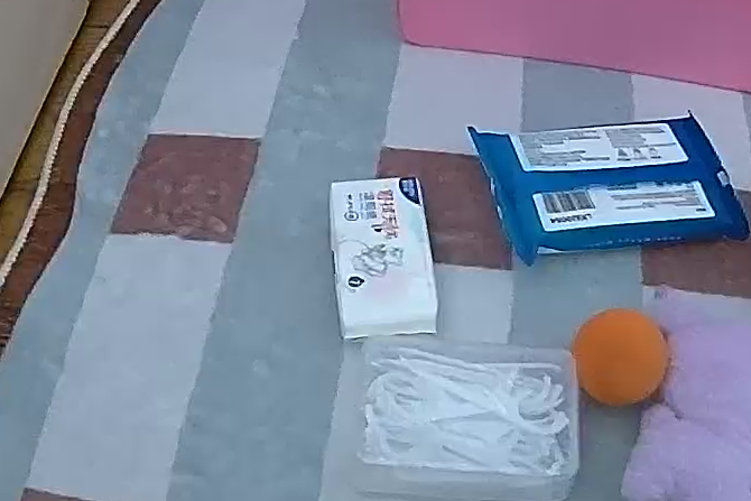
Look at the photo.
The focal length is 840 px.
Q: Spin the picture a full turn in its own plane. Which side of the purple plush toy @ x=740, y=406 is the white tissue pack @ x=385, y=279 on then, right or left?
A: left
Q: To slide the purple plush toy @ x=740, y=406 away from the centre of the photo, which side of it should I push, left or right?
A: left
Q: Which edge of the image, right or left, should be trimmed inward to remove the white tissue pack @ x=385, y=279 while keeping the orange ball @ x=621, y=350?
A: left
